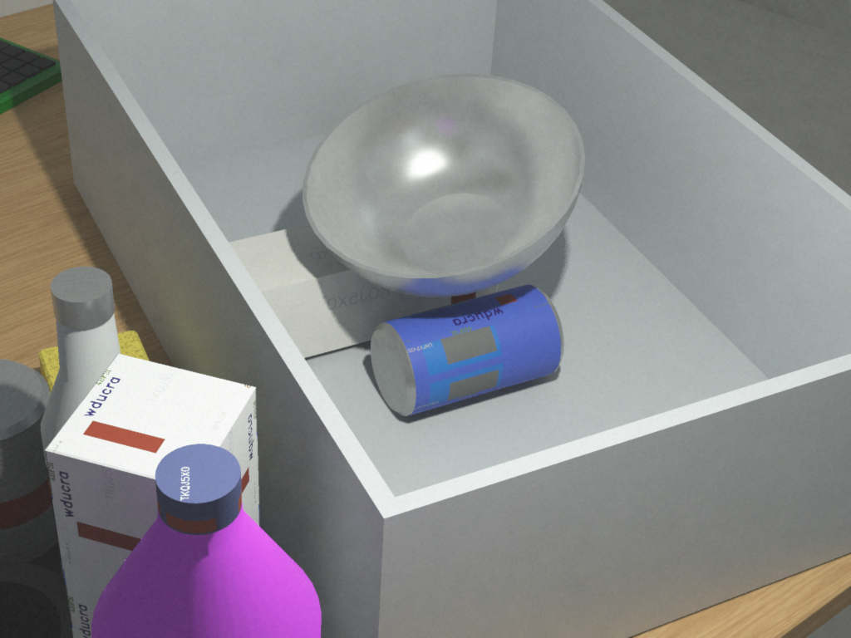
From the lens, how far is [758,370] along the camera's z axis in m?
1.050

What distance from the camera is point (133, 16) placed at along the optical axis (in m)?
1.127

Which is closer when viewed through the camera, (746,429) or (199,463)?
(199,463)

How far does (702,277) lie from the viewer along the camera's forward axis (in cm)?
109.0

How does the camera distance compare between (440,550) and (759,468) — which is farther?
(759,468)

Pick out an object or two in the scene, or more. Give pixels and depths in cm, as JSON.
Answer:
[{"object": "can", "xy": [466, 349], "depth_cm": 96.4}]

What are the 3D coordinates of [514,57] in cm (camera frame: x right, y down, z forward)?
(7.9, -23.2, 127.5)

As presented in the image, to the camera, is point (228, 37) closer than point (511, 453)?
No

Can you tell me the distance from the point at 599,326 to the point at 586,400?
8.7cm

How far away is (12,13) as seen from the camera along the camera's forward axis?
4.730 feet

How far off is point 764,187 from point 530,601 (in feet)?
1.212

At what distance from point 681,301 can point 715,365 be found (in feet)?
0.255

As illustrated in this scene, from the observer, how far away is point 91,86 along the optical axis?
41.26 inches

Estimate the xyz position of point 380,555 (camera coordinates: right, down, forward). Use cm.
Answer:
(-2.2, 11.6, 70.3)

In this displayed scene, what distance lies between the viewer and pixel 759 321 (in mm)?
1036

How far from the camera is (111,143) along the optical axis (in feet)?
3.388

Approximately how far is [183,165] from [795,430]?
62.4 centimetres

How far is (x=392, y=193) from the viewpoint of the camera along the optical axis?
1.044 metres
